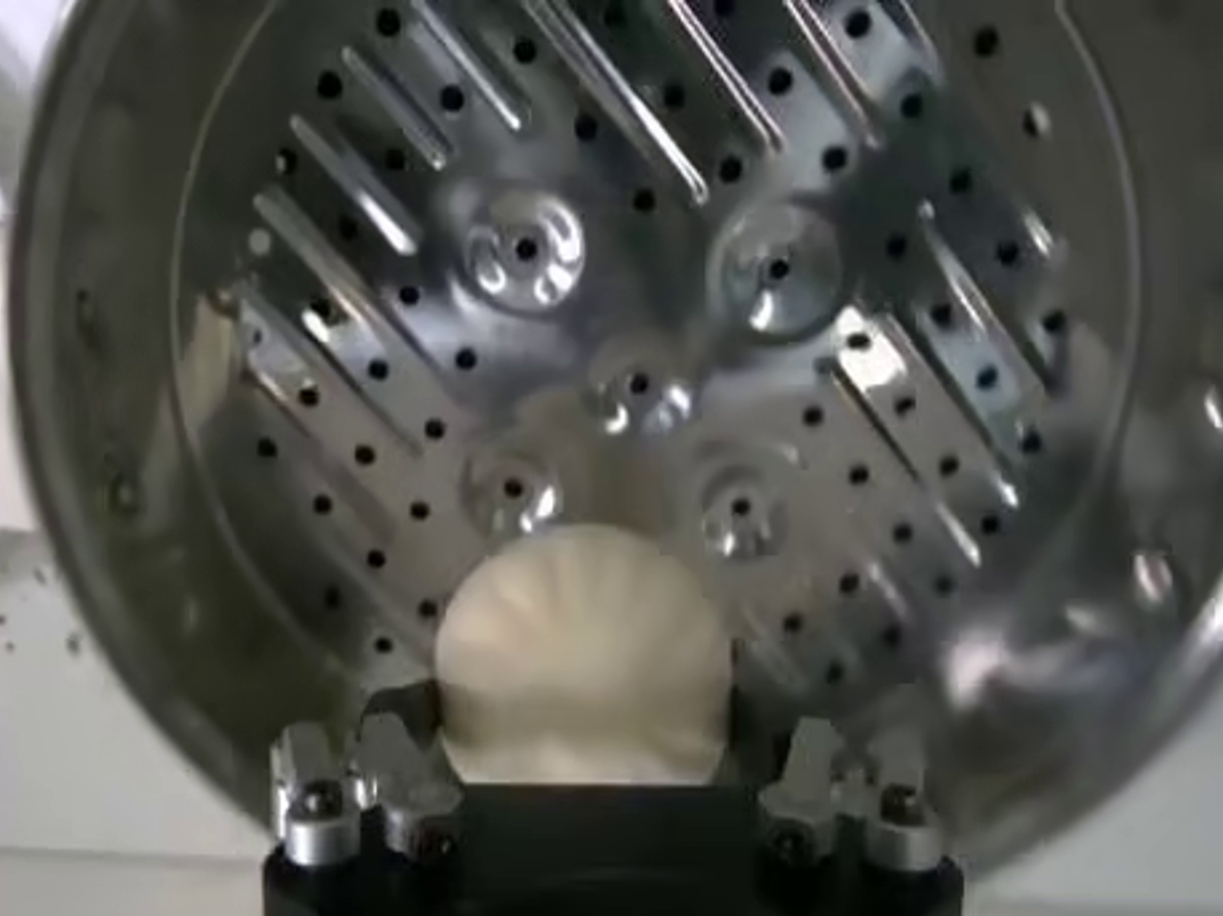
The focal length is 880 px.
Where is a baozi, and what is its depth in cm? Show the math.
Location: (586, 660)
Edge pixels: (436, 654), (730, 654)
Size in the image = 730 − 436 = 294 px
Actual size ≈ 7.8 cm
Depth = focal length × actual size ÷ size in the image = 880 × 7.8 ÷ 294 = 23.3 cm
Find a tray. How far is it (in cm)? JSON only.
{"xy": [746, 321], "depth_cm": 25.0}
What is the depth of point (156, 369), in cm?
24.3
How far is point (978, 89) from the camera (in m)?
0.22
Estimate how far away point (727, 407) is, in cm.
25.8
